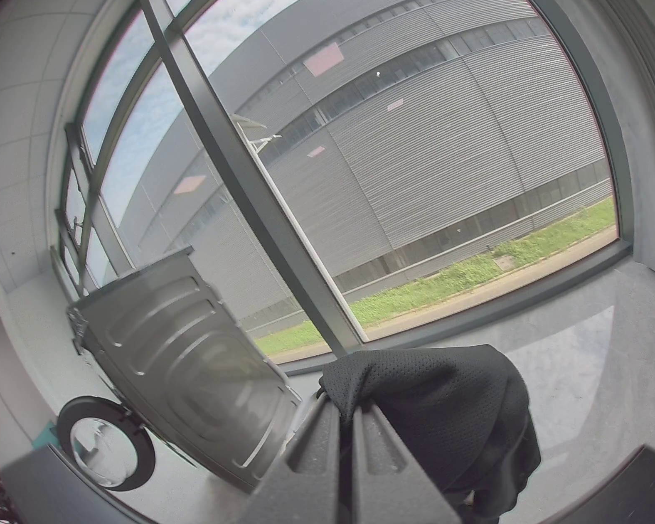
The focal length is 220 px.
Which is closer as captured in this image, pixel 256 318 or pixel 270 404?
pixel 270 404

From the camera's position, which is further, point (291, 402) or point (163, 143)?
point (163, 143)

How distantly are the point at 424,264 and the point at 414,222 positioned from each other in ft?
0.585

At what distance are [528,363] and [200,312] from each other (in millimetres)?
1015

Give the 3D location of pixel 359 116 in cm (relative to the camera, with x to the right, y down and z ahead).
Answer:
(10.4, -50.3, 66.3)

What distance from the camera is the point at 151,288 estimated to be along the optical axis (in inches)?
18.66

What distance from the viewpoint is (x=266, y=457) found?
0.493 metres

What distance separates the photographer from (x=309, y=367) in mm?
1085

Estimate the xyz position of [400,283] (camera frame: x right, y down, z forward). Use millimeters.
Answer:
(303, 88, 865)

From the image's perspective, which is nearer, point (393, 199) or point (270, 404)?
point (270, 404)

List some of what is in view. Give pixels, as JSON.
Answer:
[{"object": "black garment", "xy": [449, 408]}]

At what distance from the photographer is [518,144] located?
52.1 cm

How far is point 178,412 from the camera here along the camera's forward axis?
386 millimetres

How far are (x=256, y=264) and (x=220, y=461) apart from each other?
2.618 feet

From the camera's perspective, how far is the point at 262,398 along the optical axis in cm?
59.7

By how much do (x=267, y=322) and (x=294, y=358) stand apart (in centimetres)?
27.3

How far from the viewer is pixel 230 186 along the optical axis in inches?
29.84

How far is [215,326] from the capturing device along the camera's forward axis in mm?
591
